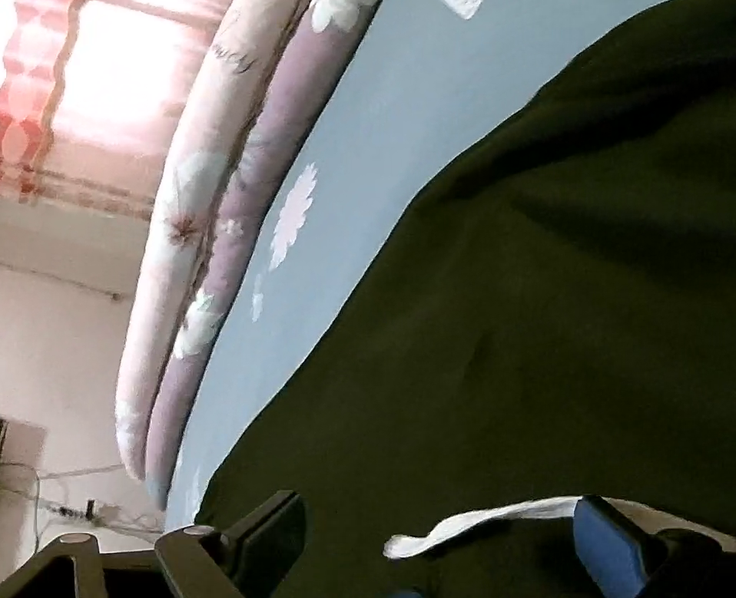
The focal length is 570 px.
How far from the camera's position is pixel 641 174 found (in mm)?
160

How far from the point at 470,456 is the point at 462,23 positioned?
12.84 inches

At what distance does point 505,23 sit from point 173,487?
1.304 metres

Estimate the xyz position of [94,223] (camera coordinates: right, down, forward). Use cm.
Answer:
(-140.8, -41.5, 267.2)

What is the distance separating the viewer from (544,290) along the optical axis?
19.7 centimetres

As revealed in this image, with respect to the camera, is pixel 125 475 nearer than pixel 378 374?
No

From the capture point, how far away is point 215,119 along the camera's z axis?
856 mm

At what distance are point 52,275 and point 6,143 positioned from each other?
710 millimetres

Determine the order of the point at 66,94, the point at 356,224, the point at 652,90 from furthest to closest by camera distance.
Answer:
the point at 66,94 > the point at 356,224 > the point at 652,90

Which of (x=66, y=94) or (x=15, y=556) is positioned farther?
(x=66, y=94)

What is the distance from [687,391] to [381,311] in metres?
0.218

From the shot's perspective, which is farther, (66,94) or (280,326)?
(66,94)

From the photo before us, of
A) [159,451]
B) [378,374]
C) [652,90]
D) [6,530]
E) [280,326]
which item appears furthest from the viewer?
[6,530]

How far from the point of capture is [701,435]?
0.395 ft

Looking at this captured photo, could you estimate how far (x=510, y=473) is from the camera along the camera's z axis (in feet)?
0.606

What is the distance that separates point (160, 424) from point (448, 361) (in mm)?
1239

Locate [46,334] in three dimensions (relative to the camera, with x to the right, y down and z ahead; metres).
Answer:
(-1.479, 0.113, 2.310)

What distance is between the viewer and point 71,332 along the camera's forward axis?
93.70 inches

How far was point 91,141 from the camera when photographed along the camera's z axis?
7.802 feet

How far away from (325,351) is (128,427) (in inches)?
46.23

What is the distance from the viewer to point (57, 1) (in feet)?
6.244

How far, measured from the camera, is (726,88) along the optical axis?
0.428ft

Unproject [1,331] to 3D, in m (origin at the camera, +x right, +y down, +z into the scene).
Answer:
(-1.667, 0.085, 2.187)
